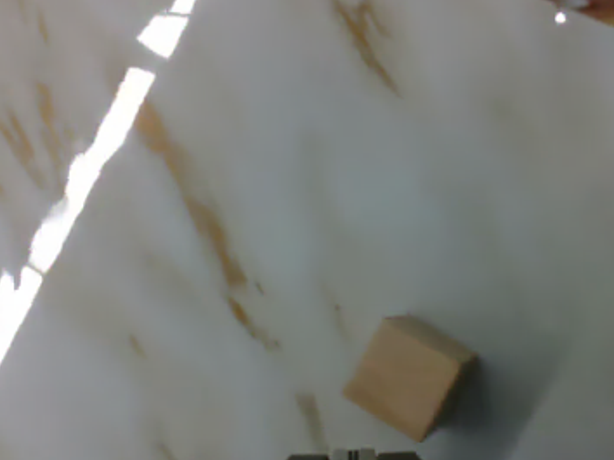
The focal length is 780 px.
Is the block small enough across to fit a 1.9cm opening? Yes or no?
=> No
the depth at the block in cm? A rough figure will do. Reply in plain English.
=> Somewhere near 25cm.
